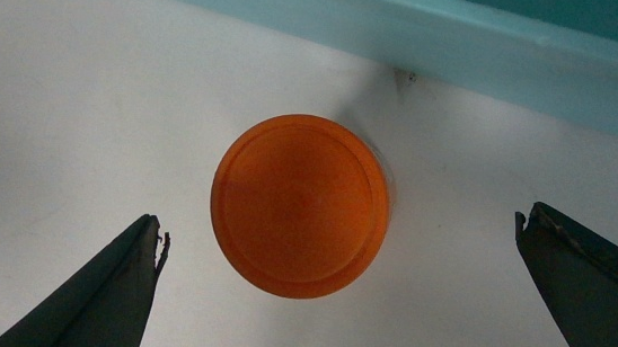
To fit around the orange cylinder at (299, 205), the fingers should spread 4.6 centimetres.
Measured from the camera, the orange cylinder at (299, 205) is 11.3 centimetres away.
